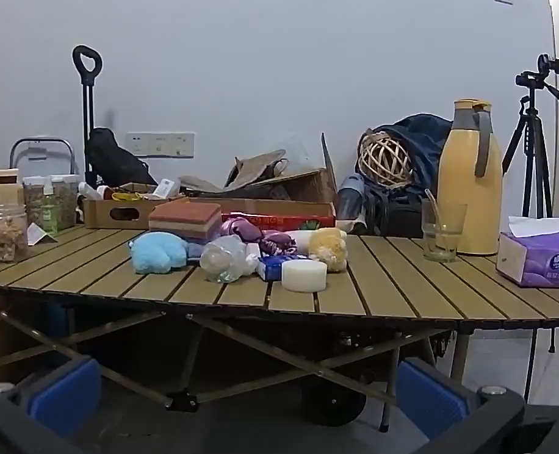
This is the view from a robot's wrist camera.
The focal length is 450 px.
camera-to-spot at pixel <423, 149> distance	1.35 metres
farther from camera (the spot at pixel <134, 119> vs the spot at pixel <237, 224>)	The spot at pixel <134, 119>
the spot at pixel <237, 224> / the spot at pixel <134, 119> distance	1.07 metres
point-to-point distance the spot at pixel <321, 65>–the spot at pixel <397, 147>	0.41 metres
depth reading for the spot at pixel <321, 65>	1.52 metres
